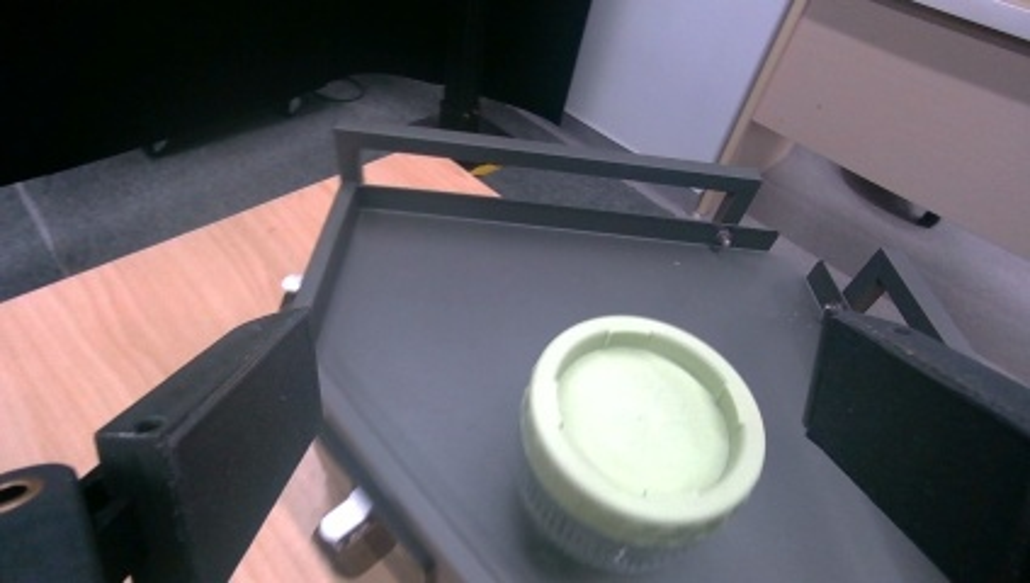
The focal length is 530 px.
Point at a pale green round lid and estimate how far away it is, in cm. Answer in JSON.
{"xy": [642, 419], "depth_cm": 18.1}
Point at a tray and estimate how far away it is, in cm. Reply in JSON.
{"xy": [453, 280], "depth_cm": 30.2}
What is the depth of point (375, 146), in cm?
30.2
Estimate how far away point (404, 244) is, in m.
0.318
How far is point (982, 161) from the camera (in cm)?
111.1
